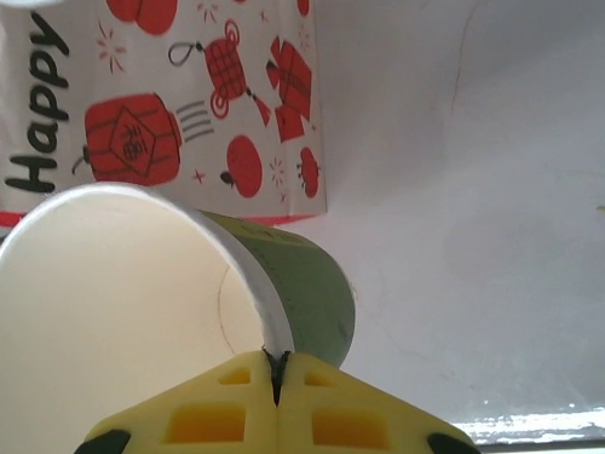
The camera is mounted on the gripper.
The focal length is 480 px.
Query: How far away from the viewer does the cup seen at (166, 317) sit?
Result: 0.168 m
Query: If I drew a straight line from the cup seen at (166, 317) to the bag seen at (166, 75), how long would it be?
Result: 0.124 m
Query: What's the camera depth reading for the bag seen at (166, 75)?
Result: 0.228 m
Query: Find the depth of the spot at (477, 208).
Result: 0.318 m
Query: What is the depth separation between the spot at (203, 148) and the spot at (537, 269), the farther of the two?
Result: 0.053 m
